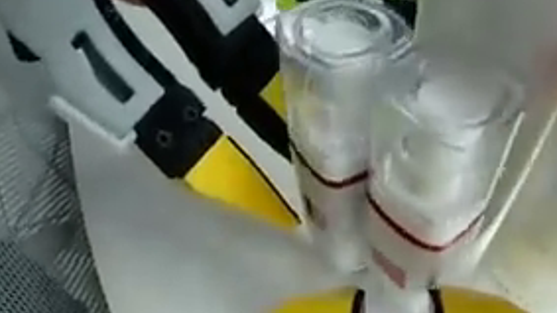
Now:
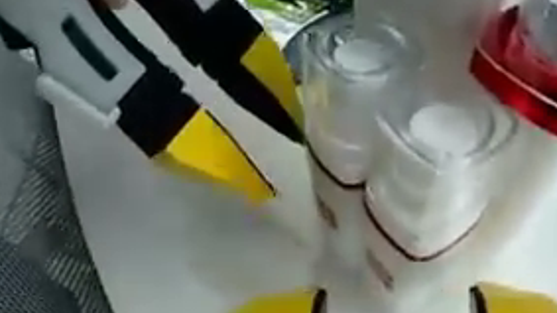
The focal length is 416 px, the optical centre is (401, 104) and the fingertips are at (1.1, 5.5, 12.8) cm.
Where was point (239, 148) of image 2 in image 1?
[263, 177]
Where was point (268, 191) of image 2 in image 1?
[293, 221]
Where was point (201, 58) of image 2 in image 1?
[222, 83]
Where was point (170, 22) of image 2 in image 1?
[189, 42]
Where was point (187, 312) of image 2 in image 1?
out of view
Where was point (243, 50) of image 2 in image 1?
[263, 81]
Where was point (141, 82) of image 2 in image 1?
[159, 104]
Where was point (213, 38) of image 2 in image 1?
[233, 66]
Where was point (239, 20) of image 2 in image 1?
[260, 49]
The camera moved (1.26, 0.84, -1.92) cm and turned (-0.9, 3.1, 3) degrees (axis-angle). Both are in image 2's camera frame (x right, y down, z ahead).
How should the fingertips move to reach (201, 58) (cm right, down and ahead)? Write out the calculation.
Match in image 1: (222, 83)
Lens distortion: too large to triangulate
Depth: about 14.8 cm
Right of the camera: about -7.8 cm
Down from the camera: about -1.8 cm
Offset = (right, down, depth) - fingertips = (-7.8, -1.8, 14.8) - (1.1, 5.5, 12.8) = (-8.9, -7.3, 2.0) cm
If I closed now, would that point be between the fingertips? no
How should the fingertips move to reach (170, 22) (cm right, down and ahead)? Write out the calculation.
Match in image 1: (189, 42)
Lens distortion: too large to triangulate
Depth: about 14.1 cm
Right of the camera: about -9.0 cm
Down from the camera: about -3.2 cm
Offset = (right, down, depth) - fingertips = (-9.0, -3.2, 14.1) - (1.1, 5.5, 12.8) = (-10.1, -8.7, 1.3) cm
If I closed now, would that point be between the fingertips? no
